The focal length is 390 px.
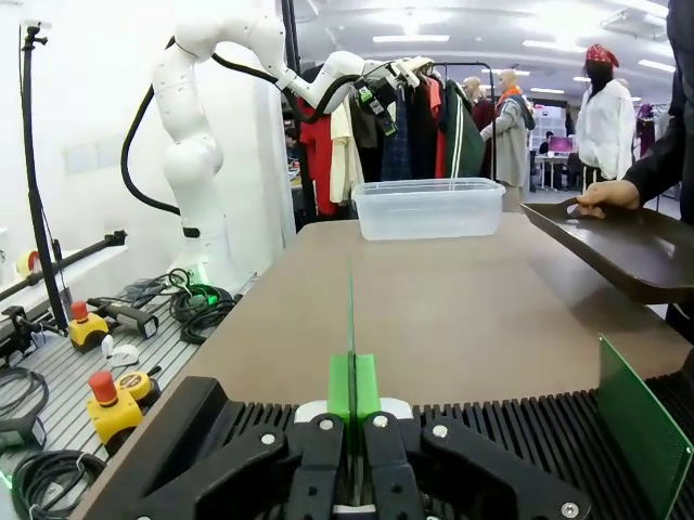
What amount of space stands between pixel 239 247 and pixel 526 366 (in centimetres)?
188.1

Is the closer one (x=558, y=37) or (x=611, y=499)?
(x=611, y=499)

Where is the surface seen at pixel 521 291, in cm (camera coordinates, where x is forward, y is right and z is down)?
(50.6, 24.0, 3.2)

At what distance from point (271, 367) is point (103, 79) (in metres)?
2.287

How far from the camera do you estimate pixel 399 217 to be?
0.785 meters

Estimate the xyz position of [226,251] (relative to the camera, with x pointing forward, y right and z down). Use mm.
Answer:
(955, -307, -43)

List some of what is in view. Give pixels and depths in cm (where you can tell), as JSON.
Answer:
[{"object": "PCB", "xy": [350, 325]}, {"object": "black rack", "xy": [510, 428], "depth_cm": 25.1}]

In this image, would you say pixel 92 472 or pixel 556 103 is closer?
pixel 92 472

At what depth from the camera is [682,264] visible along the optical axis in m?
0.376

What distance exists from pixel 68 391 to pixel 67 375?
2.69 inches

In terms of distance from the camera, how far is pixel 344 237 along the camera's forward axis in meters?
0.866

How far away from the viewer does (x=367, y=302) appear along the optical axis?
0.517m

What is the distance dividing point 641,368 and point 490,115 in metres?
3.285

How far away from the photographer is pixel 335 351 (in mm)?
398

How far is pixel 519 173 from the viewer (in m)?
3.027

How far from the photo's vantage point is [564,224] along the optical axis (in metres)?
0.566

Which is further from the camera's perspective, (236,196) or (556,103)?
(556,103)

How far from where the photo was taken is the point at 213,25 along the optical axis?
2.490ft
